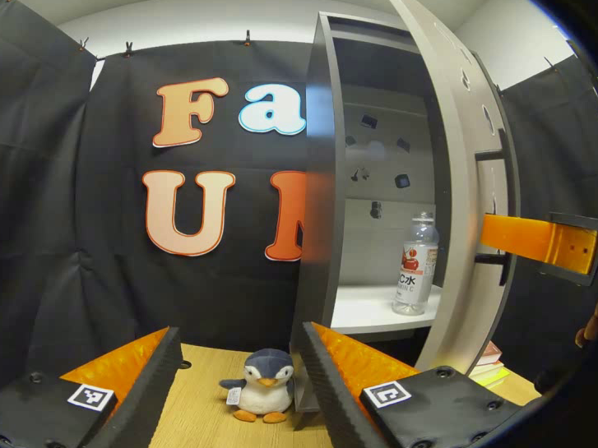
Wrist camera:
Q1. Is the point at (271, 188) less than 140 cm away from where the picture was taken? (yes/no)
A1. Yes.

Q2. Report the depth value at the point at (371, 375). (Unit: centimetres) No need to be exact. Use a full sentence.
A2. The point at (371, 375) lies at roughly 9 cm from the camera.

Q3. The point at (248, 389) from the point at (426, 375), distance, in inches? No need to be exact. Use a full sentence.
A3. The vector from the point at (248, 389) to the point at (426, 375) has a length of 20 in.

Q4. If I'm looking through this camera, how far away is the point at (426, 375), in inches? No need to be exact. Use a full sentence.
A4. The camera is separated from the point at (426, 375) by 3 in.

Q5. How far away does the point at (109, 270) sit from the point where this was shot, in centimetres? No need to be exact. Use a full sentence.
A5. From the lens, the point at (109, 270) is about 73 cm away.

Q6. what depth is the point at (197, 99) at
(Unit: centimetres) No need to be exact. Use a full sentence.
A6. The z-distance from the camera to the point at (197, 99) is 78 cm.

